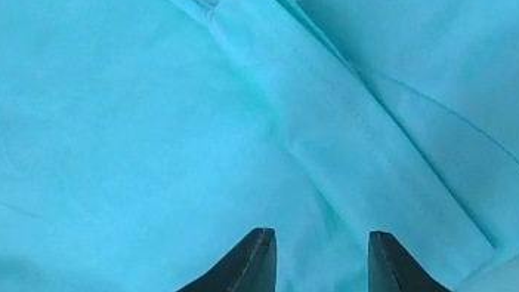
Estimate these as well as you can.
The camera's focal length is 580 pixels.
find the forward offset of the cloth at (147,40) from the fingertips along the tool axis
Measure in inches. 6.2 in.
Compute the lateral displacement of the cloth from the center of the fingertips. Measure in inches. 3.6 in to the left.
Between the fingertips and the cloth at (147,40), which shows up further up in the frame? The cloth at (147,40).
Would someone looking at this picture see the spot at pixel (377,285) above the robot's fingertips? No.
